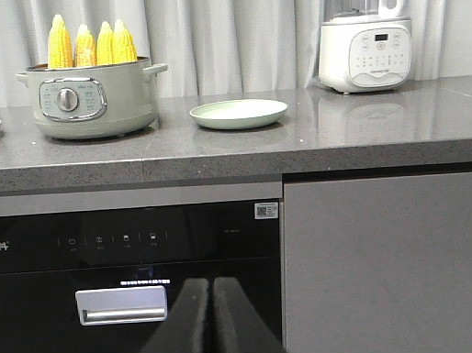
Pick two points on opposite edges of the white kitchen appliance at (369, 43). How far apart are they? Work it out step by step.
Real span ≈ 21.2 cm
Edge pixels: (320, 43), (410, 43)
Apparent span = 410 − 320 = 90 px
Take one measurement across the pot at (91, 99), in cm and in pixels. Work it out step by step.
Real span ≈ 22.8 cm
Edge pixels: (31, 104), (155, 94)
Apparent span = √((155 − 31)² + (104 − 94)²) = 124 px
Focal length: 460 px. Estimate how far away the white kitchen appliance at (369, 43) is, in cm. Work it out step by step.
Depth = focal length × real span ÷ apparent span = 460 × 21.2 ÷ 90 = 108.4 cm
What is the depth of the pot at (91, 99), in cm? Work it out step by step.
Depth = focal length × real span ÷ apparent span = 460 × 22.8 ÷ 124 = 84.6 cm
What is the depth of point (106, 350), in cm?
89.7
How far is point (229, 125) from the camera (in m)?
0.85
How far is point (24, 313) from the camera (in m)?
0.86
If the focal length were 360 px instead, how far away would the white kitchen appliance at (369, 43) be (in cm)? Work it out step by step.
Depth = focal length × real span ÷ apparent span = 360 × 21.2 ÷ 90 = 84.8 cm
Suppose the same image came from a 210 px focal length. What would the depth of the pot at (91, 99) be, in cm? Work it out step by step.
Depth = focal length × real span ÷ apparent span = 210 × 22.8 ÷ 124 = 38.6 cm
